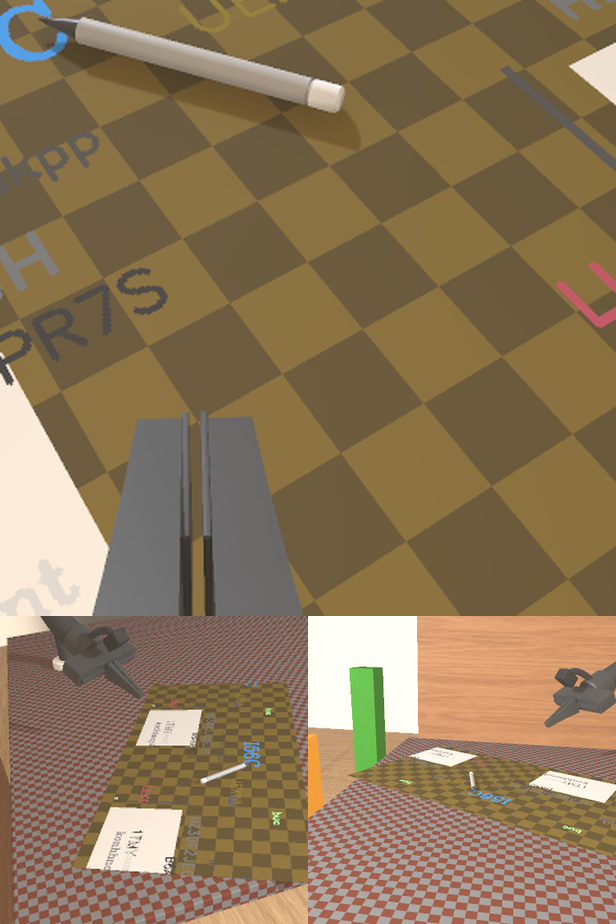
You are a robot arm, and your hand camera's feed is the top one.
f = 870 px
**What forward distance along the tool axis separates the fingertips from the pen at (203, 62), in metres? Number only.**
0.194

